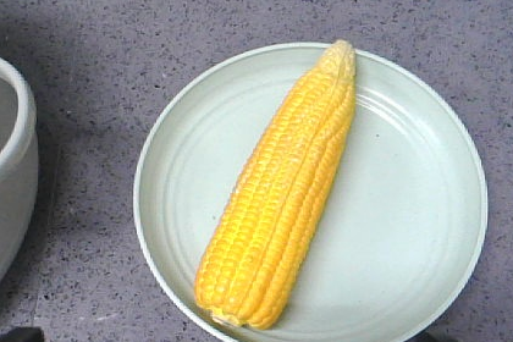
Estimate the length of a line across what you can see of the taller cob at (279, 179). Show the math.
Actual span ≈ 4.6 cm
Edges: (245, 166), (325, 198)
Apparent span = √((325 - 245)² + (198 - 166)²) = 86 px
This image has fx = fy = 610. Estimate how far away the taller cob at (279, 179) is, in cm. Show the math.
Depth = focal length × actual span / apparent span = 610 × 4.6 / 86 = 32.6 cm
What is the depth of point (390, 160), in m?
0.368
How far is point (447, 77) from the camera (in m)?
0.400
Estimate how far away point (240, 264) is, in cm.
30.4
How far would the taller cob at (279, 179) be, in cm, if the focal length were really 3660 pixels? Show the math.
Depth = focal length × actual span / apparent span = 3660 × 4.6 / 86 = 195.8 cm
